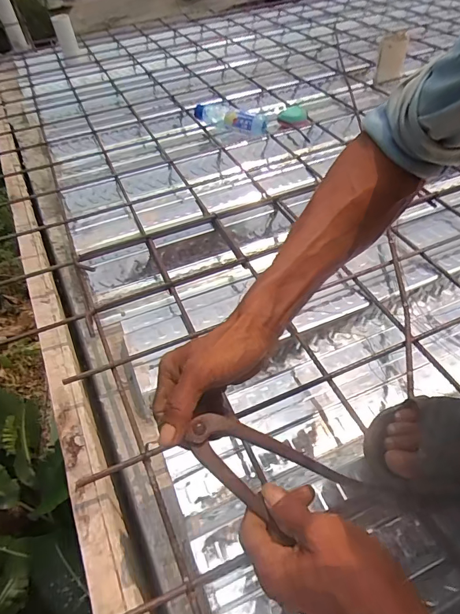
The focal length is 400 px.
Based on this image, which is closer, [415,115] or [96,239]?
[415,115]

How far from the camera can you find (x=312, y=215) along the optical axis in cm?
36.0

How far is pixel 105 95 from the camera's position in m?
1.53

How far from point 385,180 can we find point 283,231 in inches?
22.19

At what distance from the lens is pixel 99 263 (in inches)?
32.03

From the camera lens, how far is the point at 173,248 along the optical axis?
85.4 centimetres

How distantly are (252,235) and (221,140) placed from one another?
1.395ft

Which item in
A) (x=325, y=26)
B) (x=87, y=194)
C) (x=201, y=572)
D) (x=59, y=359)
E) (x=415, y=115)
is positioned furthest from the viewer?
(x=325, y=26)

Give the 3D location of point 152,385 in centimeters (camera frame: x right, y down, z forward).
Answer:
(-11.6, 11.7, 60.0)

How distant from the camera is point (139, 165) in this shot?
112.2 cm

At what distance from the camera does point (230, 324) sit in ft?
1.08

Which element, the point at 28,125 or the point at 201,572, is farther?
the point at 28,125

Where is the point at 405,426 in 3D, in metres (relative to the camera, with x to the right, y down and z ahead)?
(0.212, 0.145, 0.483)

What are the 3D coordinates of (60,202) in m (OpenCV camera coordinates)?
(-0.429, -0.265, 1.016)

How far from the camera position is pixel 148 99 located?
1444 mm

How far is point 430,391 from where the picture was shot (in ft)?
2.05

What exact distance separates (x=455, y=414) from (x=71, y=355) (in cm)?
60.6

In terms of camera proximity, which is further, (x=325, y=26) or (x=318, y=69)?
(x=325, y=26)

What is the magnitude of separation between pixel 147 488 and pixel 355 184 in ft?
1.50

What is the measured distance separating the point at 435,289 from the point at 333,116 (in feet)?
2.46

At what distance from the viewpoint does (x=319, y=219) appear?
357 mm

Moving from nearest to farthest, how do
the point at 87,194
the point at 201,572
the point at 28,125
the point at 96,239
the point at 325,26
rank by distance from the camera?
the point at 201,572
the point at 96,239
the point at 87,194
the point at 28,125
the point at 325,26

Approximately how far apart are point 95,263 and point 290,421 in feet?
1.62
